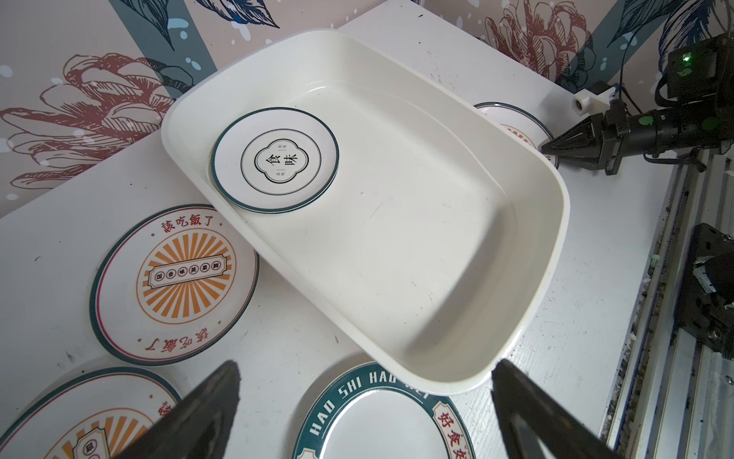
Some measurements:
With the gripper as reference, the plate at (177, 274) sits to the left.
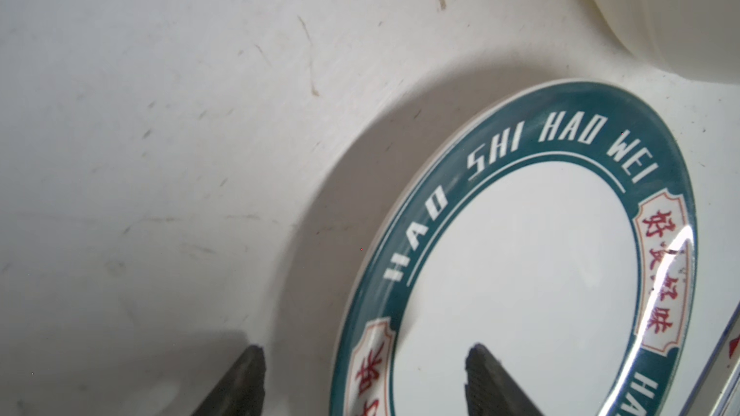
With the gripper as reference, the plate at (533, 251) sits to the right.
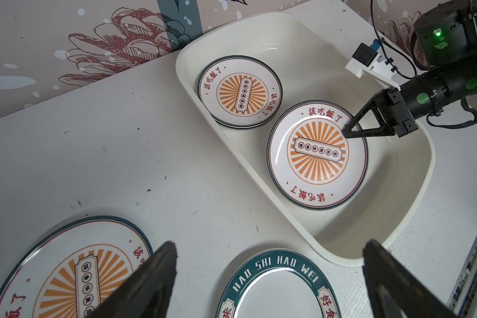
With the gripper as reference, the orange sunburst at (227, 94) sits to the left.
